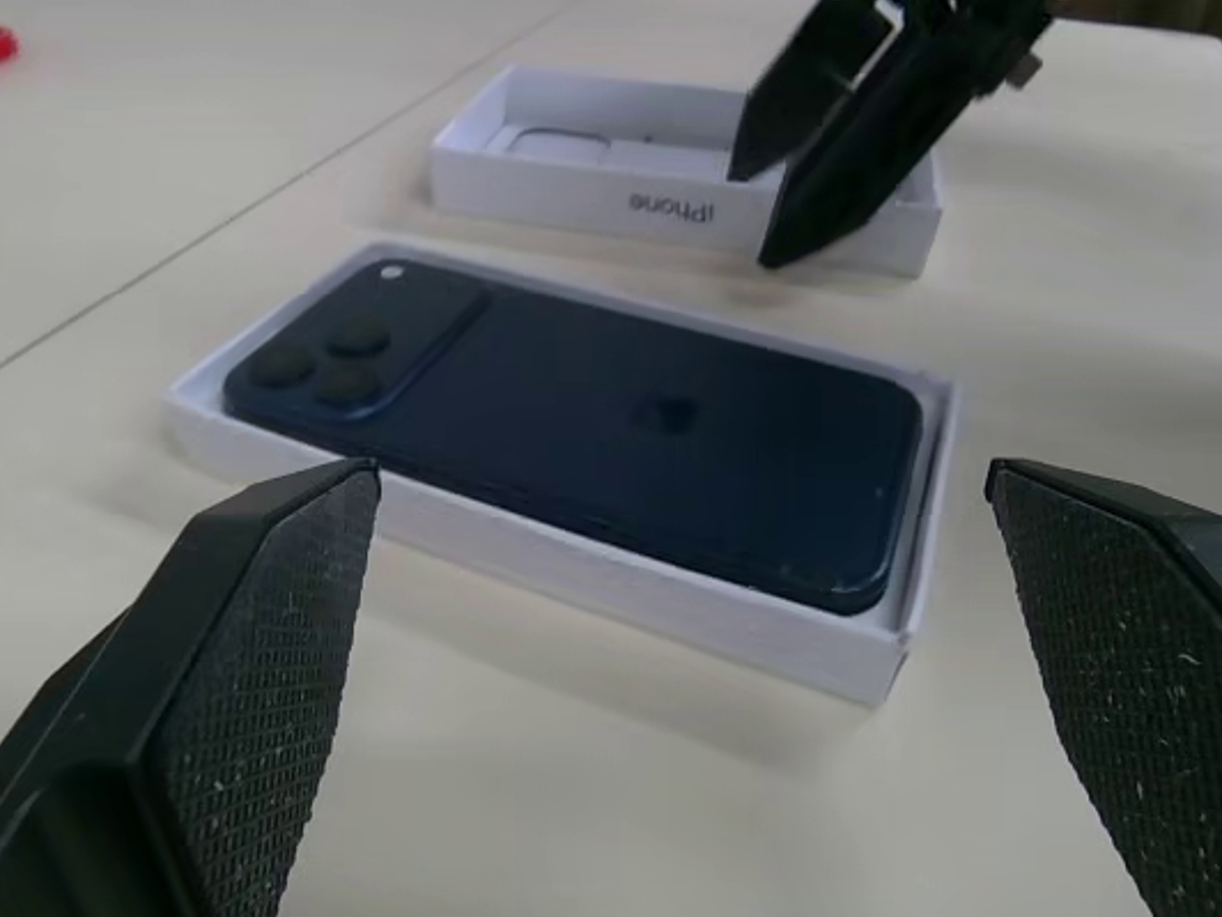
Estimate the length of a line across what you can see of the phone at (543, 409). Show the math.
Physical size ~ 15.8 cm
Endpoints: (276, 336), (905, 508)
Apparent size = sqrt((905 - 276)**2 + (508 - 336)**2) = 652 px
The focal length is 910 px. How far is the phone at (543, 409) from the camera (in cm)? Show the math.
Depth = focal length * physical size / apparent size = 910 * 15.8 / 652 = 22.1 cm
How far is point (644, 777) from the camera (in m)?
0.163
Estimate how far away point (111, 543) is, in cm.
20.6
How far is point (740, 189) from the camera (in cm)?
30.8
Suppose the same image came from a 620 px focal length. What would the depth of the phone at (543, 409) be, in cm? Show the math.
Depth = focal length * physical size / apparent size = 620 * 15.8 / 652 = 15.0 cm
